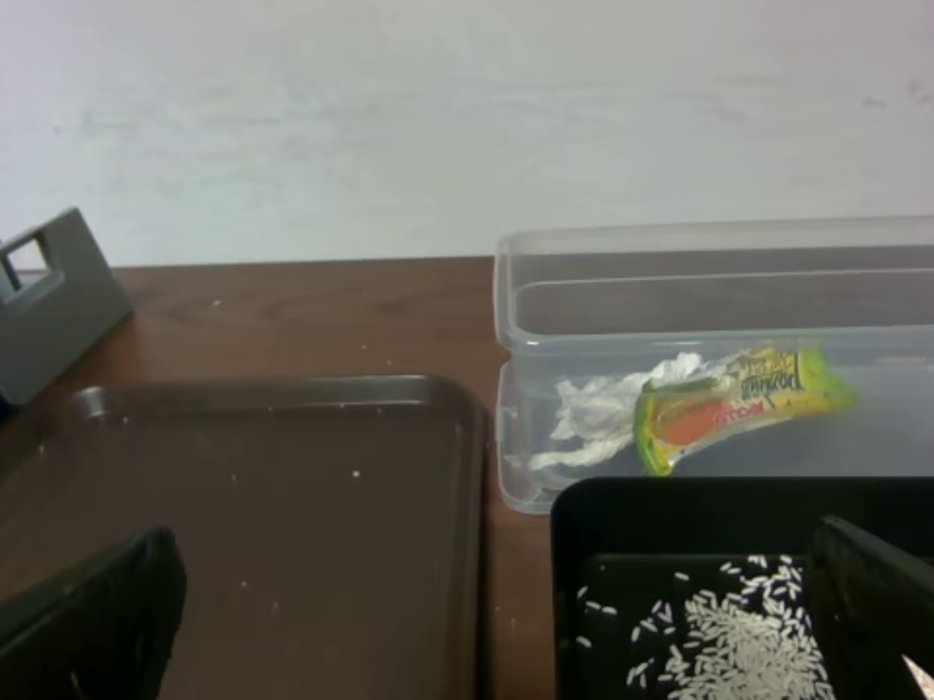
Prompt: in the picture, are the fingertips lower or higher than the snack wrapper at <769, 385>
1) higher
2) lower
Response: 2

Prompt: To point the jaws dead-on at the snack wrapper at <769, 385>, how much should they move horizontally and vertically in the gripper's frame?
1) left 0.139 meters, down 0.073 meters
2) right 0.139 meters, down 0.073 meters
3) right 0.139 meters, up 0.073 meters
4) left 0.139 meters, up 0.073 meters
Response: 2

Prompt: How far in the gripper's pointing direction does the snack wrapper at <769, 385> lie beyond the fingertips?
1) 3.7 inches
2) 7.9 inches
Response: 2

